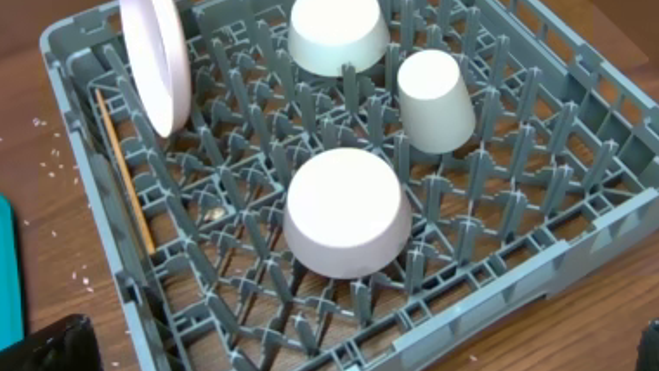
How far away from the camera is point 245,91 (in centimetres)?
59.2

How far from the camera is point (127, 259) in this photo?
1.616 ft

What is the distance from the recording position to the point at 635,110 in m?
0.545

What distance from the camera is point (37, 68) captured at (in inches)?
28.89

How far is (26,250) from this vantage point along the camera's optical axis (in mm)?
599

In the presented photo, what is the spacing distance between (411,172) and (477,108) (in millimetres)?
105

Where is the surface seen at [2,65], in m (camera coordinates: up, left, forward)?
(0.157, 0.422, 0.744)

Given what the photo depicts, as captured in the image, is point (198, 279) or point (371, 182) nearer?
point (371, 182)

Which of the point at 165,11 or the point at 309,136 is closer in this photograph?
the point at 165,11

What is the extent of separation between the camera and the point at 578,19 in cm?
69.4

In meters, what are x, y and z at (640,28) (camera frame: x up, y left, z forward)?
(0.190, -0.378, 0.644)

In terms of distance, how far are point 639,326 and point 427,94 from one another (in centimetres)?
28.3

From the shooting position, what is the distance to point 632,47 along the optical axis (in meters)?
0.661

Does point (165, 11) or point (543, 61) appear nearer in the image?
point (165, 11)

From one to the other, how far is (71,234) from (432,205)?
1.218 ft

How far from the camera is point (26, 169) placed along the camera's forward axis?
65.3 centimetres

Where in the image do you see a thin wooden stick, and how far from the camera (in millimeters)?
(129, 184), 598 millimeters

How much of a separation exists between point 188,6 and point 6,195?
0.290m
